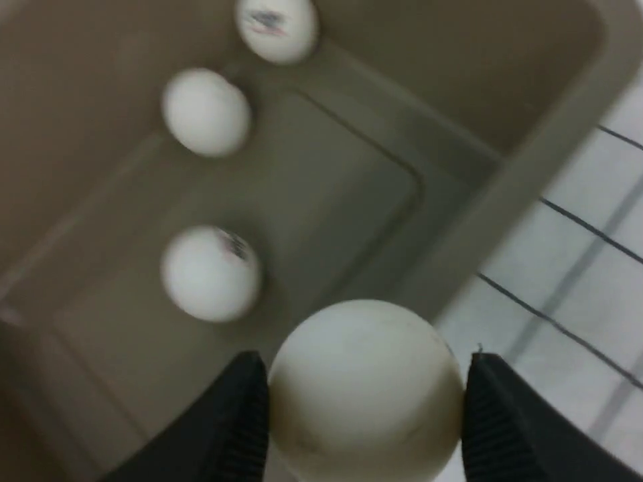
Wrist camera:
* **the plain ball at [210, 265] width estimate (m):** 0.044
